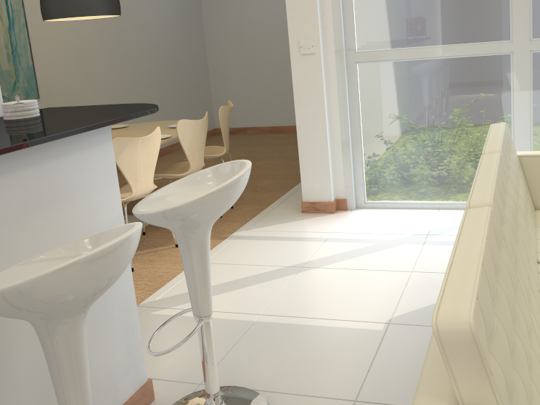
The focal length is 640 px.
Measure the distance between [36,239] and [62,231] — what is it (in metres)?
0.12

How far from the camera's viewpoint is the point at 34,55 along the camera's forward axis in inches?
255

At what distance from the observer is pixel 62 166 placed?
88.3 inches

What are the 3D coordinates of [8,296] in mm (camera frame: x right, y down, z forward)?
(-581, 208, 1478)

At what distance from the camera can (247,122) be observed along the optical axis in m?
9.89

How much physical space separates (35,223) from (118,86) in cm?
592

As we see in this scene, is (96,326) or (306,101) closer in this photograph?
(96,326)

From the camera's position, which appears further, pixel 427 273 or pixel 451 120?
pixel 451 120

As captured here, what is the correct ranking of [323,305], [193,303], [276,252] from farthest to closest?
[276,252] → [323,305] → [193,303]

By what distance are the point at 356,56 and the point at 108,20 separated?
12.4 ft

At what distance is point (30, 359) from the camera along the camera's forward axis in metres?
2.13

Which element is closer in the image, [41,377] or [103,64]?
[41,377]

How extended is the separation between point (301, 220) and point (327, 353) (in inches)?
86.4

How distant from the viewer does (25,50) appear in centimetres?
633

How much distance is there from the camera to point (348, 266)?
4.05 metres

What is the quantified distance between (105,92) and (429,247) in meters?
4.71

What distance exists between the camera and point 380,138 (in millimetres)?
5074

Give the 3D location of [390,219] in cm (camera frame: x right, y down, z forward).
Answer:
(92, 13, 491)

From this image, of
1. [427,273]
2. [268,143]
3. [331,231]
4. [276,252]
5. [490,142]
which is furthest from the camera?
[268,143]

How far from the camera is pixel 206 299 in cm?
242

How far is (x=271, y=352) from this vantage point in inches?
121

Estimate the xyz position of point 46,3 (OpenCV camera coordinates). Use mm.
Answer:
(-1669, -1489, 4836)

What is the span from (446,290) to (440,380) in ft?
0.60
